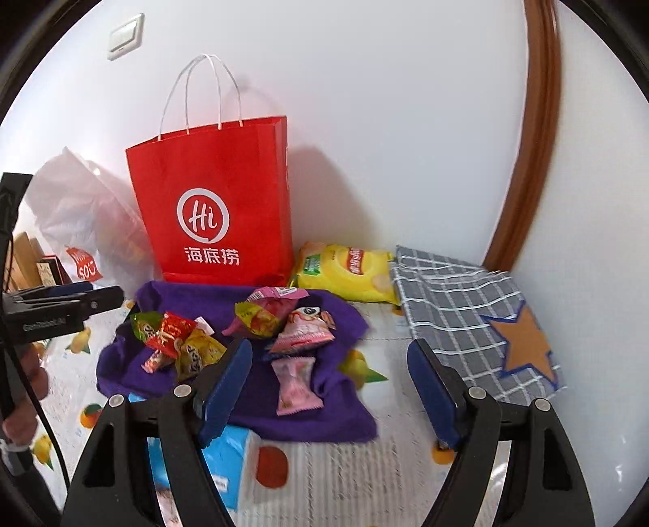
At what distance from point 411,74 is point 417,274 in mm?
343

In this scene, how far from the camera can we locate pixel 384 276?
1.353ft

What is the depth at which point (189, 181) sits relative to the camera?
0.880ft

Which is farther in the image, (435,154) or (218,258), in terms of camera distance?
(435,154)

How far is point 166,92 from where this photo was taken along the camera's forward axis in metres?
0.273

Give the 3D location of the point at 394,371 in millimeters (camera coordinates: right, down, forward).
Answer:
(88, 129, 311)

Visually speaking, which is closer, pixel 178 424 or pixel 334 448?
pixel 178 424

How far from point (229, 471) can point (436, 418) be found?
19.3cm

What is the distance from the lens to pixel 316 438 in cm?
23.0

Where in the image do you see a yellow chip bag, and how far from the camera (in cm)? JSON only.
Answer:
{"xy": [349, 276], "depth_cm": 40.2}

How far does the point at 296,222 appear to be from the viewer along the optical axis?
0.451 m

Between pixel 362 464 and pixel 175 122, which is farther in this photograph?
pixel 175 122

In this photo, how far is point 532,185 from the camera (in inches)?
14.00

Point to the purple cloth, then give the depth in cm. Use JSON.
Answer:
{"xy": [260, 410], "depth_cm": 25.6}

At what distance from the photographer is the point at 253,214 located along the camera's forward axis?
0.983 feet

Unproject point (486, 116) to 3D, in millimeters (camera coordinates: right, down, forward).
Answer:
(290, -296, 325)

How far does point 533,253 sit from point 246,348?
551 mm

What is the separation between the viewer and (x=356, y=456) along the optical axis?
0.732 feet

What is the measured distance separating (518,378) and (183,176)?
0.541m
